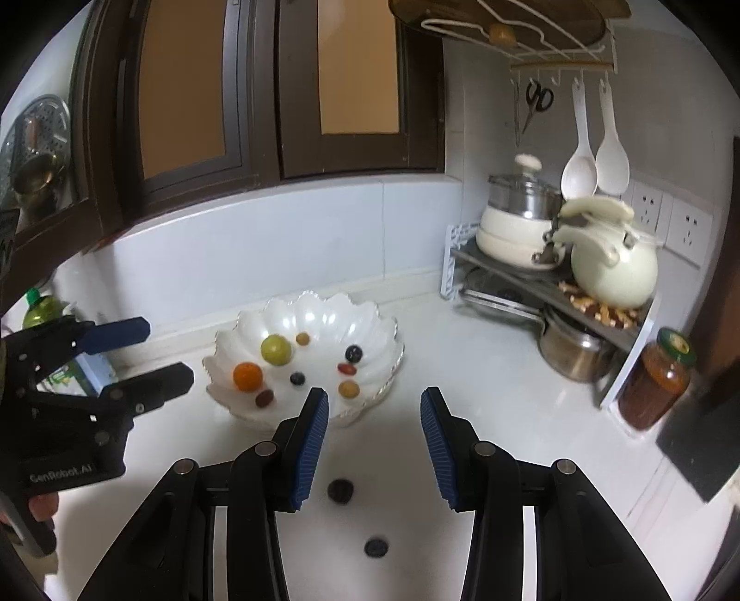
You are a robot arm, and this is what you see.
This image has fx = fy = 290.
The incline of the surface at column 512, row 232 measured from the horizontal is 77°.
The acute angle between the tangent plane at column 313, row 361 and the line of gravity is 88°.
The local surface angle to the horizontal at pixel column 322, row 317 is 48°.
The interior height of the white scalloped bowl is 0.058 m.
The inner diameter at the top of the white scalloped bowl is 0.261 m.
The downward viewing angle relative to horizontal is 30°.
